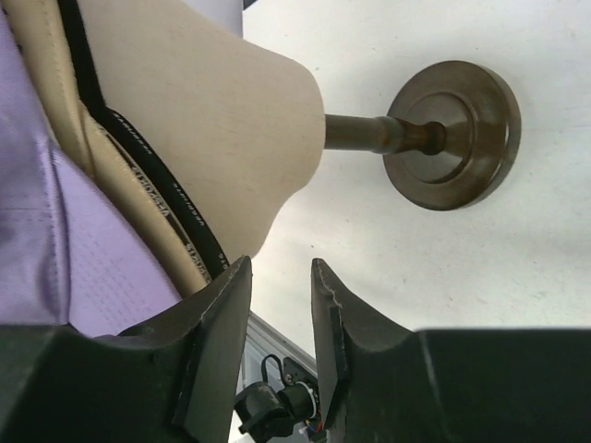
At what distance from the camera does point (567, 37) appear?
29.7 cm
How much distance lies between point (262, 220) and point (567, 37), point to point?
29.8 cm
Which one is more in the foreground, point (262, 220) or point (307, 305)?
point (262, 220)
Tell me if point (307, 293) is nearer to the camera than 30 cm. (yes/no)
no
Straight-line distance, point (159, 65) to point (90, 323)?
12.2 cm
what is distance of point (159, 65) to the camera
16.6 cm
How far from the camera would you say point (158, 127) is?
16.1 cm
From the camera, how far is point (90, 323)?
16.3 cm
